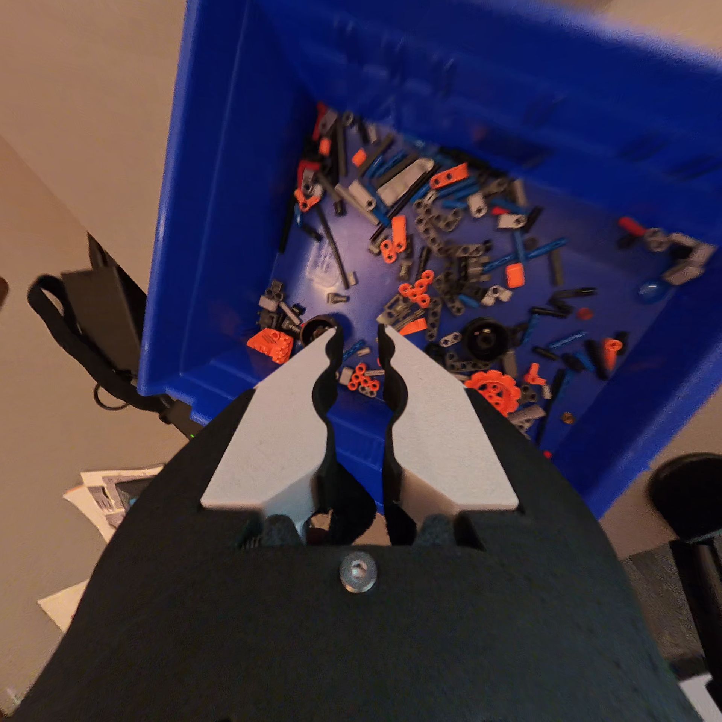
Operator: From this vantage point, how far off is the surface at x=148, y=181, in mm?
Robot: 248 mm
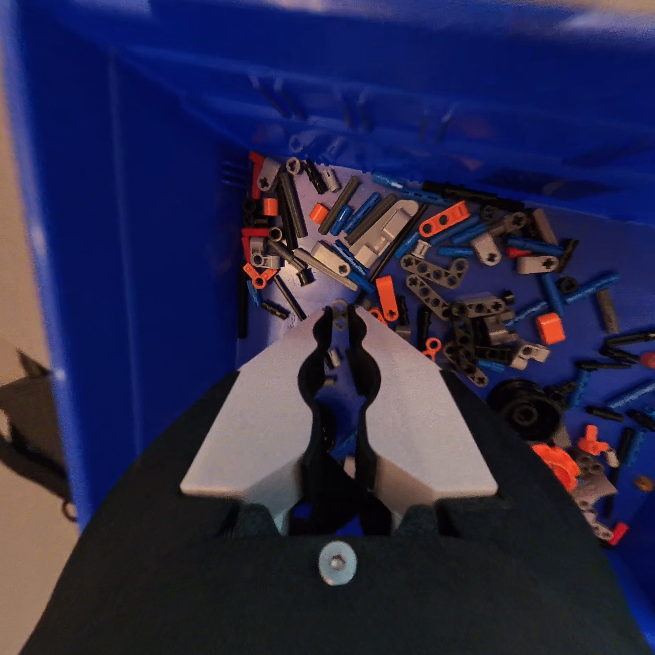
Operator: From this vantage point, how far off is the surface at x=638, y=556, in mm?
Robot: 169 mm
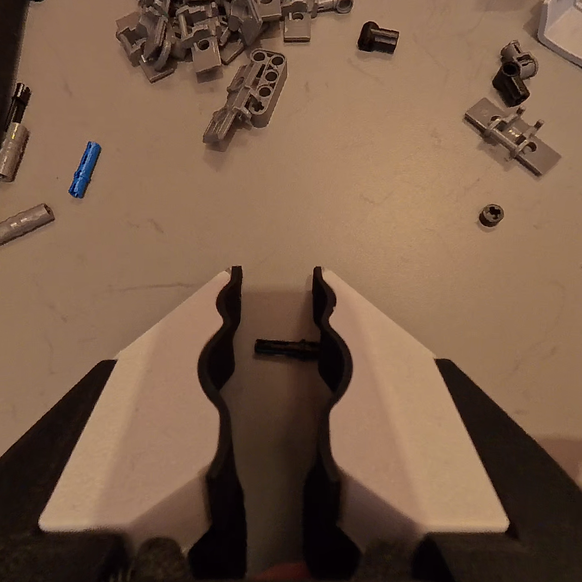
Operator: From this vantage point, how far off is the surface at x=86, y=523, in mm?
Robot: 60 mm
